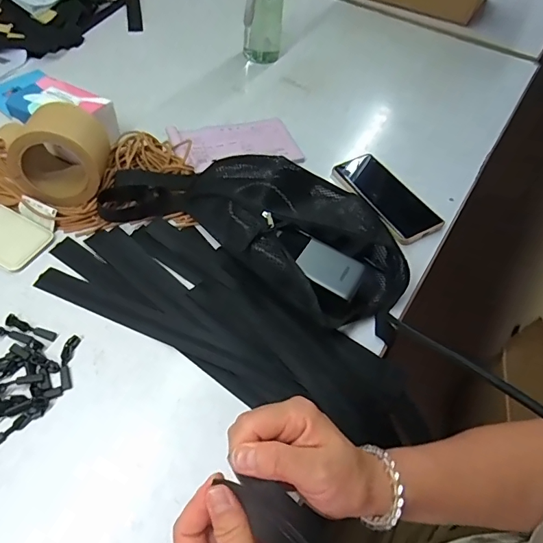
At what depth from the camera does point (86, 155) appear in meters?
0.473

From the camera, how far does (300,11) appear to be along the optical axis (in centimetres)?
113.5

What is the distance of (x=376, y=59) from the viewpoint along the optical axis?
1152mm

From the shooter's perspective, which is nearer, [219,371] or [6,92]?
[219,371]

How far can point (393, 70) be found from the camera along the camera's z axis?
1.161 m

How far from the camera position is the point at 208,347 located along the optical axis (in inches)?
17.24

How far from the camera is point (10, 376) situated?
1.287 ft

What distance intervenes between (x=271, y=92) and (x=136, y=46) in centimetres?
31.9

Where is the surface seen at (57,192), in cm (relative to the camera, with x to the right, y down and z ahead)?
(-27.0, -10.0, 51.1)

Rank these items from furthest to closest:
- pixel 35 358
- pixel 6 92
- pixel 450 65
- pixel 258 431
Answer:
pixel 450 65 > pixel 6 92 > pixel 35 358 > pixel 258 431

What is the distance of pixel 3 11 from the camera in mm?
757

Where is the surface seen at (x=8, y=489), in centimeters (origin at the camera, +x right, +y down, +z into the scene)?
(-22.6, 18.7, 34.7)

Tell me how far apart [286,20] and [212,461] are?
1211 millimetres

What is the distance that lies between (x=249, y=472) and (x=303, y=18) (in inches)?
47.65

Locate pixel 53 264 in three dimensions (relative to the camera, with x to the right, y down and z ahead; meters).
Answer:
(-0.259, -0.008, 0.480)

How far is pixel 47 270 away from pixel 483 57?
103.6cm

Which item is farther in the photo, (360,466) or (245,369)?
(245,369)

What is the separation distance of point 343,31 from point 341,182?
0.726 meters

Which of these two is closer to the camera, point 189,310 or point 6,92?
point 189,310

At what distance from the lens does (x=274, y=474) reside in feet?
0.866

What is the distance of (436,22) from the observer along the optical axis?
0.952 metres

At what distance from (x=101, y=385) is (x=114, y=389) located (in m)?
0.014

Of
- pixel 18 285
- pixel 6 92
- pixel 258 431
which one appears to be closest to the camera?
pixel 258 431
